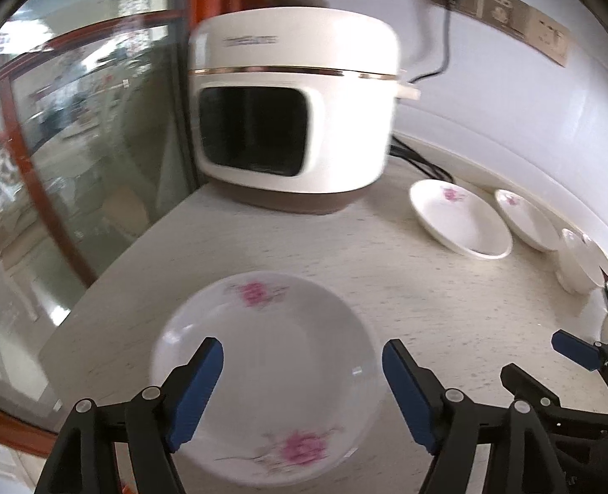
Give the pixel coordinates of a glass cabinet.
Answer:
(54, 151)

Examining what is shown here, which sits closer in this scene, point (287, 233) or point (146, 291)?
point (146, 291)

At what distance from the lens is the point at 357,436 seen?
11.7 cm

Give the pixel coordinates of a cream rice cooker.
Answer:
(298,109)

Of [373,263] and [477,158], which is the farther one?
[477,158]

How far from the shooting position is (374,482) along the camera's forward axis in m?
0.10

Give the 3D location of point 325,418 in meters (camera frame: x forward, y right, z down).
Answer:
(0.129, 0.013, 0.101)

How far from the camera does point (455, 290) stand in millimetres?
211

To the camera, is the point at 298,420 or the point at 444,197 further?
the point at 444,197

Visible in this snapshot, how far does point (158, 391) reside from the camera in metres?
0.07

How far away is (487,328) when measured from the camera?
0.18 metres

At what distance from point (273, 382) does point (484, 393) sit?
166 millimetres

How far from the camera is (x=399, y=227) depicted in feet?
0.86

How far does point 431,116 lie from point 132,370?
1.474 ft

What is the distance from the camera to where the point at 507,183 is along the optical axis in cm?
30.3

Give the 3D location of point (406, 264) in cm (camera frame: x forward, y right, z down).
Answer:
(22.9, 9.6, 1.5)

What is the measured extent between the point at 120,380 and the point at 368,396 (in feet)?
0.56

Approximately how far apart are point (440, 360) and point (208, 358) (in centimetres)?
16.8

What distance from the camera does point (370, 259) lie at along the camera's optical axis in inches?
9.02
